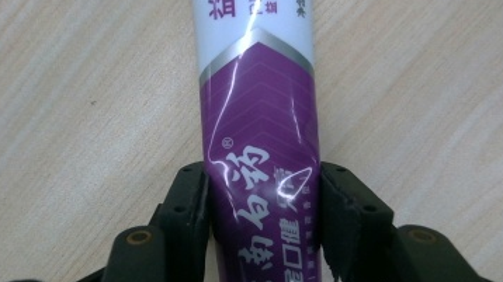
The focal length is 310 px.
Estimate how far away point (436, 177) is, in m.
0.113
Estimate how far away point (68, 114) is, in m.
0.111
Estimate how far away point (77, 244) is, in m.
0.115
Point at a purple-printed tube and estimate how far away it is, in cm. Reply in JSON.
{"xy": [253, 27], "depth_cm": 8.0}
